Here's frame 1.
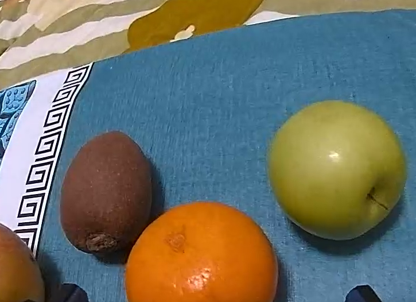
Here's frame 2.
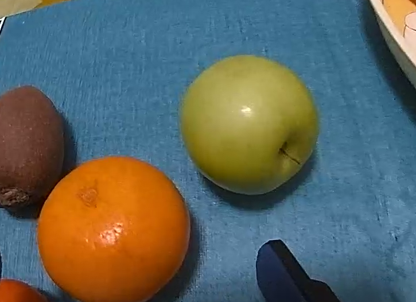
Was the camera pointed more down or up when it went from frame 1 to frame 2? Down.
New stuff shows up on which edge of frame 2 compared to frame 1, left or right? Right.
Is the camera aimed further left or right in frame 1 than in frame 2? Left.
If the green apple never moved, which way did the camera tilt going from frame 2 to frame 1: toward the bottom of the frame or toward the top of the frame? Toward the top of the frame.
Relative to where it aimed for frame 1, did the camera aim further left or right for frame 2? Right.
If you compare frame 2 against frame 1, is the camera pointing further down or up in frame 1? Up.
